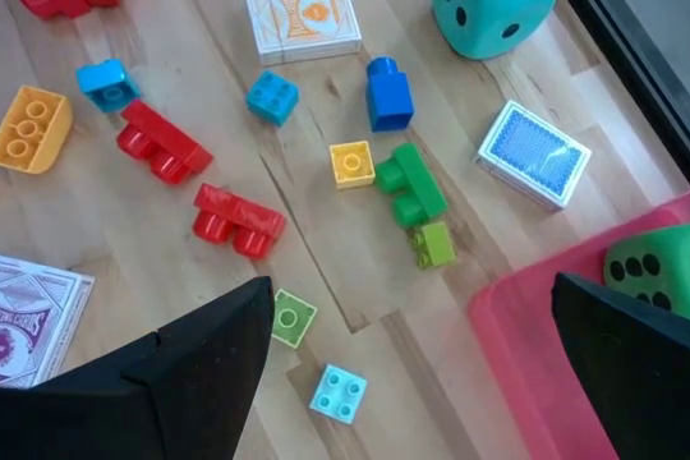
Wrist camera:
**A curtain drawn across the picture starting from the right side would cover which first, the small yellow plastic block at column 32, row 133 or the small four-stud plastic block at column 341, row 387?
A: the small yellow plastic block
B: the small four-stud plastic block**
B

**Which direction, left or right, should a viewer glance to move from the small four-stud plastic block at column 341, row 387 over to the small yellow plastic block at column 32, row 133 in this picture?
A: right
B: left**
B

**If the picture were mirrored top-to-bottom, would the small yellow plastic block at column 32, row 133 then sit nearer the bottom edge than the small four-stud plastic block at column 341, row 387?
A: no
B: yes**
B

